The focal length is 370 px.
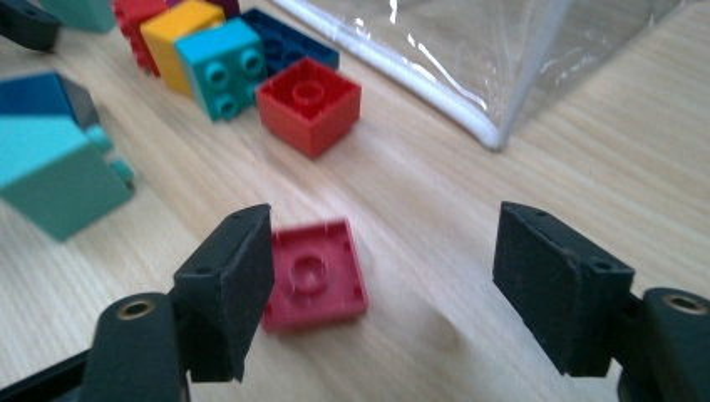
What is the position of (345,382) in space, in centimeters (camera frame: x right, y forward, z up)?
(-0.3, 10.8, -5.4)

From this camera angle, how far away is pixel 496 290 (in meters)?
0.13

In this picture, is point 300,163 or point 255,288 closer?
point 255,288

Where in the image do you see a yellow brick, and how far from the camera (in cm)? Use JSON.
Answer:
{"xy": [176, 34], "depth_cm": 15.4}

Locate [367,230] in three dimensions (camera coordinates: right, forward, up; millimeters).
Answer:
(5, 138, -11)

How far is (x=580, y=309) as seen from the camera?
0.07m

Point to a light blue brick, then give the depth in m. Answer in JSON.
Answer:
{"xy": [223, 69], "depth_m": 0.149}

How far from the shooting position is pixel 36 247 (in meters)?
0.13

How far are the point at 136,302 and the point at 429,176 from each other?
119 millimetres

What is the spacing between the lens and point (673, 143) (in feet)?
0.56

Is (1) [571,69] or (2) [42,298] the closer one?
(2) [42,298]

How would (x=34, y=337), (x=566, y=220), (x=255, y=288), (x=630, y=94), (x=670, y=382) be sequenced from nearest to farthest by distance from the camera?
(x=670, y=382)
(x=255, y=288)
(x=34, y=337)
(x=566, y=220)
(x=630, y=94)

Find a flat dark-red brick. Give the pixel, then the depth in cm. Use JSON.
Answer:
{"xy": [324, 277], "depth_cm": 11.4}

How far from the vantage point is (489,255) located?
0.13 m

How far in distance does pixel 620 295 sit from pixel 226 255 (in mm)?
71

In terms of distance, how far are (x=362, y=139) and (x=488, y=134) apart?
0.06 meters

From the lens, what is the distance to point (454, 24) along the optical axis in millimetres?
225

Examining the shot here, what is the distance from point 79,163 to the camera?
0.12m

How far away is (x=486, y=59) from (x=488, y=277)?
0.440 ft

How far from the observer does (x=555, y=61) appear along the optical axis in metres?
0.21
